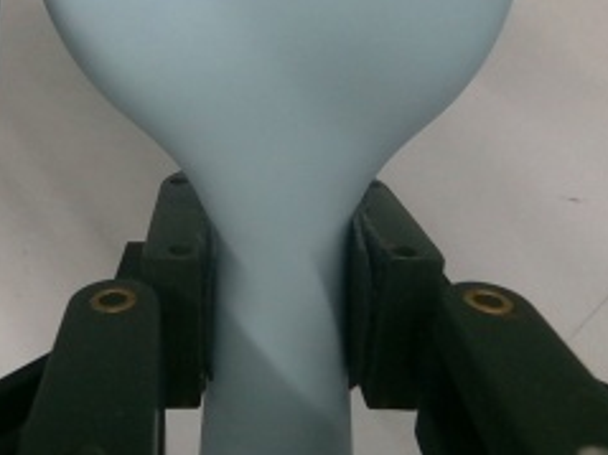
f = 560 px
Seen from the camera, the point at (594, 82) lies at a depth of 21.4 cm.
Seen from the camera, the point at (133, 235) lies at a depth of 18.2 cm.
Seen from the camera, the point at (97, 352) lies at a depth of 5.9 cm.
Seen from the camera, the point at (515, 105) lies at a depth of 20.8 cm.
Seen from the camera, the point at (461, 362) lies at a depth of 6.5 cm.
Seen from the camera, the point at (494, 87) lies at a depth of 21.0 cm.
